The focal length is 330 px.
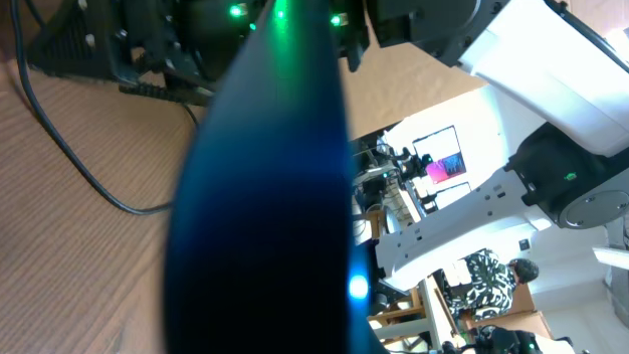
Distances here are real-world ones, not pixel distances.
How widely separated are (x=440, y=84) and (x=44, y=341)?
90.6 centimetres

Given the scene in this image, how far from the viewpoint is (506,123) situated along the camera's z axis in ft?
9.84

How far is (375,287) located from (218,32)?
0.35 m

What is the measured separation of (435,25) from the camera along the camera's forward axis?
0.578 feet

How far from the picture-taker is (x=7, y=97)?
0.799 feet

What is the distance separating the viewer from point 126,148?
327 mm

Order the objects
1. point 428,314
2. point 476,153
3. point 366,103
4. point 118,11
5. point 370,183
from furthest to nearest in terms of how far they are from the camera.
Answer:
point 476,153, point 370,183, point 428,314, point 366,103, point 118,11

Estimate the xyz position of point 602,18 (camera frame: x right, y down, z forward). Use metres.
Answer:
(0.674, -0.371, 0.756)

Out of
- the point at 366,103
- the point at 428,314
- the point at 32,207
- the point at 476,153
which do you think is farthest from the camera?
the point at 476,153

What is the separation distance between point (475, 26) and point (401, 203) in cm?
260.1

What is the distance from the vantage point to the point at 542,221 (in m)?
0.31

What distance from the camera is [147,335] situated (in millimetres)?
277

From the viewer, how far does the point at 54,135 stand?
0.26m

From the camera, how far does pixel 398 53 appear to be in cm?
83.0

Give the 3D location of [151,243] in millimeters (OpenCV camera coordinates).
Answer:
(-158, 65, 314)

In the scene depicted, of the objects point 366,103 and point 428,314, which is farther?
point 428,314

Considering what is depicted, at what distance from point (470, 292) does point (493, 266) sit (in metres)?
0.23

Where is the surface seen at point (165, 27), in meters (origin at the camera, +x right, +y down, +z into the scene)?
(-0.087, -0.087, 0.189)

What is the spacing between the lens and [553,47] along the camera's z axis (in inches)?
7.88

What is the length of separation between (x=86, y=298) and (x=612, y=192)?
431 millimetres

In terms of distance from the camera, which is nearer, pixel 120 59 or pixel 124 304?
pixel 120 59

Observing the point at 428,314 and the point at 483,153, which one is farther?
the point at 483,153

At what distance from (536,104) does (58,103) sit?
38.1cm
